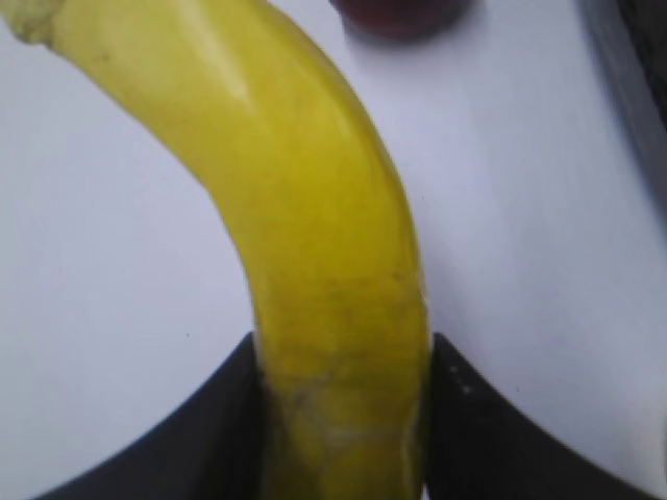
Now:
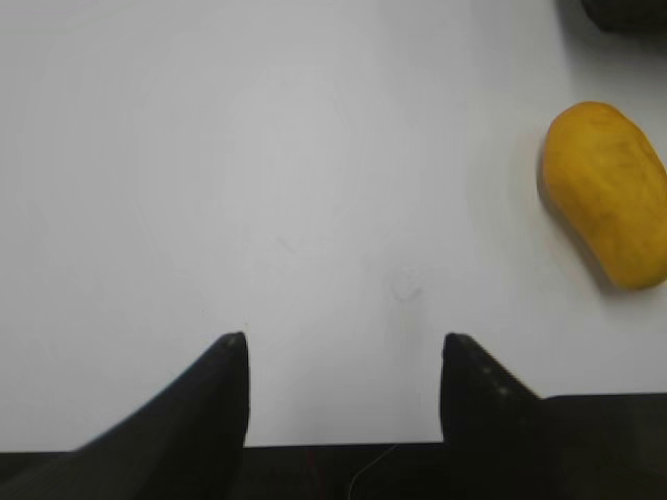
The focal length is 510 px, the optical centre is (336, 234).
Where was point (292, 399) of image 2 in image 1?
out of view
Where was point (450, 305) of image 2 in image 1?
out of view
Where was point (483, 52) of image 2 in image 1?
[491, 291]
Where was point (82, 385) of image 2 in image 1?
out of view
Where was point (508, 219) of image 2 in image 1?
out of view
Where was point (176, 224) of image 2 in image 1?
out of view
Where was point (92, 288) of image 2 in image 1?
out of view
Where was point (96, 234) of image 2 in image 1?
out of view
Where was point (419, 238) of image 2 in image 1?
out of view
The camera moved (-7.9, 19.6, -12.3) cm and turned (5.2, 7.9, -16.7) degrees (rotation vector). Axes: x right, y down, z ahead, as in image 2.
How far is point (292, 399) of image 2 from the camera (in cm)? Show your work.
Match in image 1: out of view, so can't triangulate
Depth ≈ 31.8 cm
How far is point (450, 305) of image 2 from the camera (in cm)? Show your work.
Match in image 1: out of view, so can't triangulate
Depth ≈ 33.0 cm
